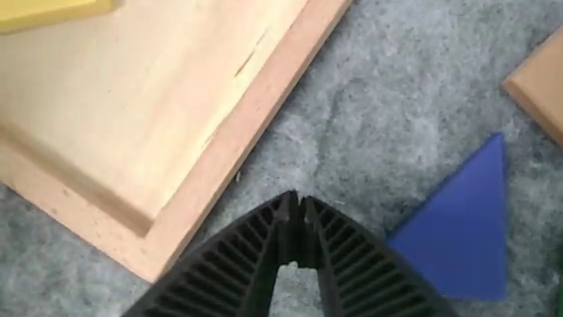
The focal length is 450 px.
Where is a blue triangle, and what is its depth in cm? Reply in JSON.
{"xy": [453, 239], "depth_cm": 13.6}
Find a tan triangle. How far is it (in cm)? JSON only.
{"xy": [548, 84], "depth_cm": 13.6}
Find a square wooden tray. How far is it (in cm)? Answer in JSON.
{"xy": [136, 106], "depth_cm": 14.5}
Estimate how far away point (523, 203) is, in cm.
14.2
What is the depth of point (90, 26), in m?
0.148
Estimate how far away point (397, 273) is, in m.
0.090
